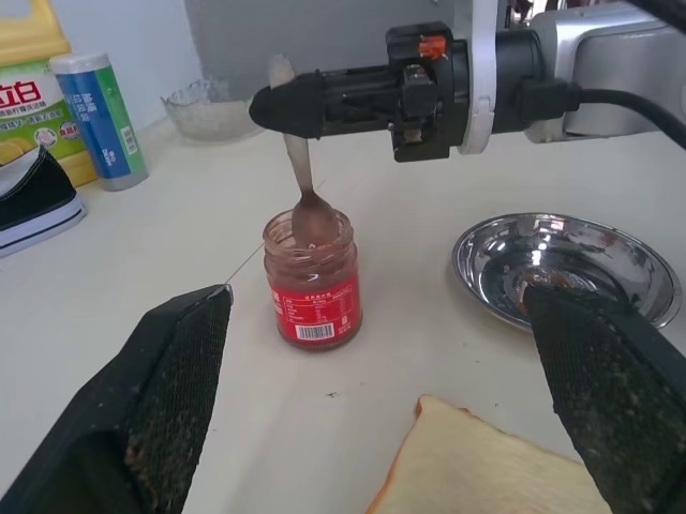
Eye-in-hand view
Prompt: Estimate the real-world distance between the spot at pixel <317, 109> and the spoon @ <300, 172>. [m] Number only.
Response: 0.039

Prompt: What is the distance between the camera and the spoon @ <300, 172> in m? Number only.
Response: 0.227

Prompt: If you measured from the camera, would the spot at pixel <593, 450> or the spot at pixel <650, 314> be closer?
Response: spot at pixel <593, 450>

